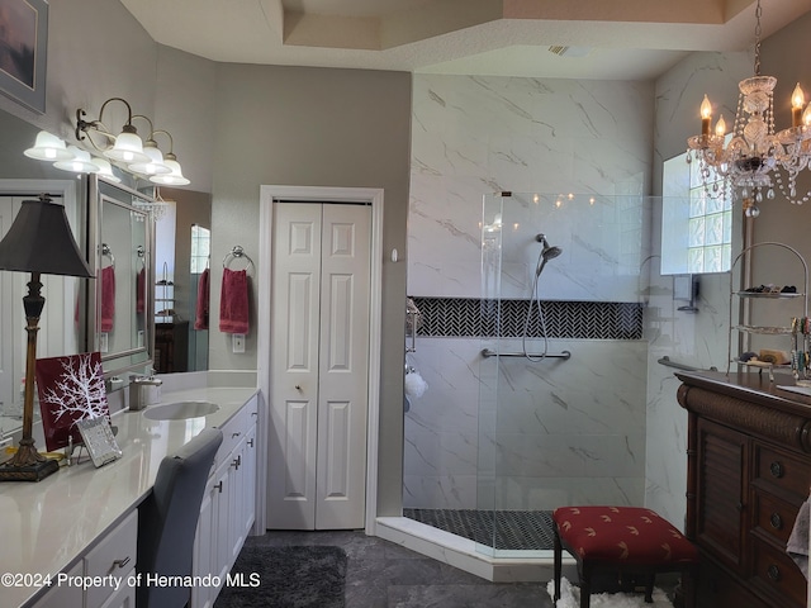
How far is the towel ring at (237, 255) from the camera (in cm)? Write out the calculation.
Edges: (223, 265), (255, 265)
Actual span ≈ 19.6 cm
Apparent span = 255 - 223 = 32 px
Focal length ≈ 490 px
Distance from the camera = focal length × actual span / apparent span = 490 × 19.6 / 32 = 300.1 cm
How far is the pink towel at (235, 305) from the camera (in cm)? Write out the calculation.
Edges: (235, 270), (233, 334)
Actual span ≈ 38.6 cm
Apparent span = √((235 - 233)² + (334 - 270)²) = 64 px
Distance from the camera = focal length × actual span / apparent span = 490 × 38.6 / 64 = 295.5 cm
